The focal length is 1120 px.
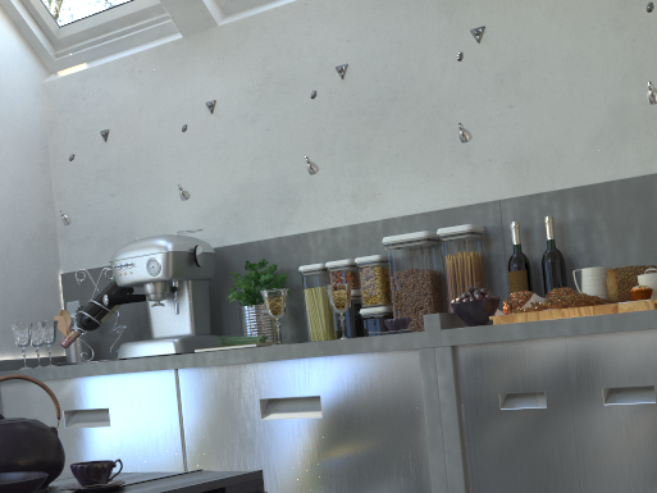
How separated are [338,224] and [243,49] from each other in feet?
2.70

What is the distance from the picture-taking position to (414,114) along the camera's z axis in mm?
4167

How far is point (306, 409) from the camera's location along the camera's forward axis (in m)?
3.74

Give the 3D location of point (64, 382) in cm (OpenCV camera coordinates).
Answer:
(-103, 53, 427)

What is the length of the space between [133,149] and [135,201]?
225 mm

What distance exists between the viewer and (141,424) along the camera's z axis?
407 centimetres

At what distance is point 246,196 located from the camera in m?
4.52

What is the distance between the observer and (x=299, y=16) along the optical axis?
4.43m

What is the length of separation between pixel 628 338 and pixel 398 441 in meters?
0.76

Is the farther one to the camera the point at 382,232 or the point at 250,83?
the point at 250,83

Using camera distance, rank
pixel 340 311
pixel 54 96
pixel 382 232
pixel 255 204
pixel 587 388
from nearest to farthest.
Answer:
pixel 587 388, pixel 340 311, pixel 382 232, pixel 255 204, pixel 54 96

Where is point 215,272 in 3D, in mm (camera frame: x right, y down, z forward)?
(-455, 102, 4574)

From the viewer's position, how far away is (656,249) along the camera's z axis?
12.2ft

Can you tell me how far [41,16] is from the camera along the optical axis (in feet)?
16.5

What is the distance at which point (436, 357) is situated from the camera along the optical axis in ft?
11.4

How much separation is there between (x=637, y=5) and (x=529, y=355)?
1.21 meters

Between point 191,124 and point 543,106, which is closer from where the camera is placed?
point 543,106

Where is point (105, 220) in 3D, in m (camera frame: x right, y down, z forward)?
(-0.97, -0.12, 4.90)

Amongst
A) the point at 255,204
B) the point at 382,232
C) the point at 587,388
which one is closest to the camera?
the point at 587,388

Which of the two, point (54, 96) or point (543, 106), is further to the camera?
point (54, 96)

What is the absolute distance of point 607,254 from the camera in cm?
380

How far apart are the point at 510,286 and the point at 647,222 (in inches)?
17.9

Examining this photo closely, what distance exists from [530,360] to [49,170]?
2.61 m
